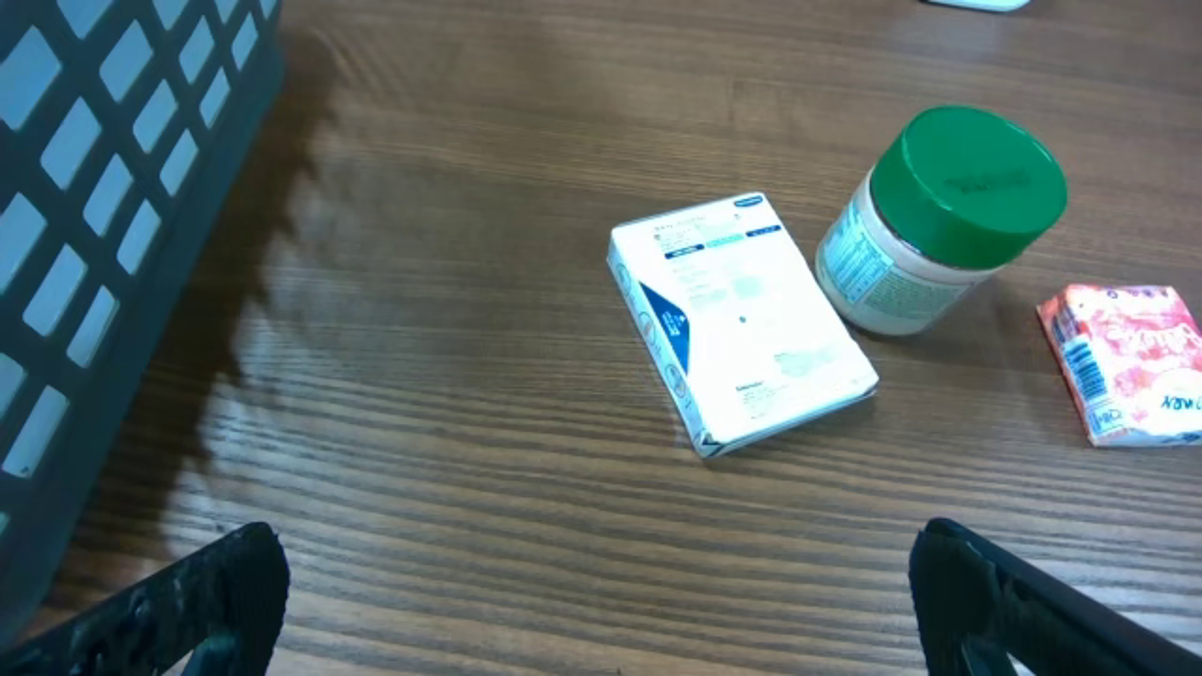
- Is the width of the white box at <761, 363> under 30 millimeters? Write 1 for yes and 0 for no.
= 0
- To get the white box at <761, 363> over to the jar, would it have to go right or left in the image?
= right
- On the screen, to get to the jar, which vertical direction does the white box at <761, 363> need to take?
= up
